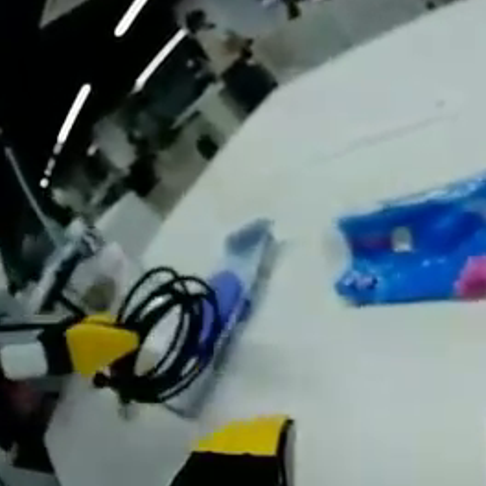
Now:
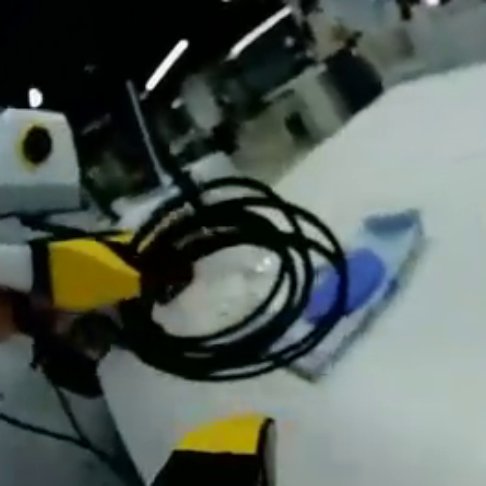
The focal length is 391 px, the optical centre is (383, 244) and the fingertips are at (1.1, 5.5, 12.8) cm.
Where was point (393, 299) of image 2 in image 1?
[247, 320]
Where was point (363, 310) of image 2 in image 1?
[222, 337]
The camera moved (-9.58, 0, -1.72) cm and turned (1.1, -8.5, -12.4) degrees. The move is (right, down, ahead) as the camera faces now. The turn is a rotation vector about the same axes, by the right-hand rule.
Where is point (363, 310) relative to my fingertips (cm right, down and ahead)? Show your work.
Same point in image 1: (222, 337)
Lens distortion: too large to triangulate
Depth ≈ 37.4 cm
Right of the camera = (x − centre x) × depth ÷ focal length = (363 − 383) × 37.4 ÷ 391 = -1.9 cm
Down from the camera = (y − centre y) × depth ÷ focal length = (310 − 244) × 37.4 ÷ 391 = 6.3 cm
From the fingertips = (right, down, depth) − fingertips = (-1.9, 6.3, 37.4) − (1.1, 5.5, 12.8) = (-3.0, 0.8, 24.6) cm
Is that point where the fingertips would close? no
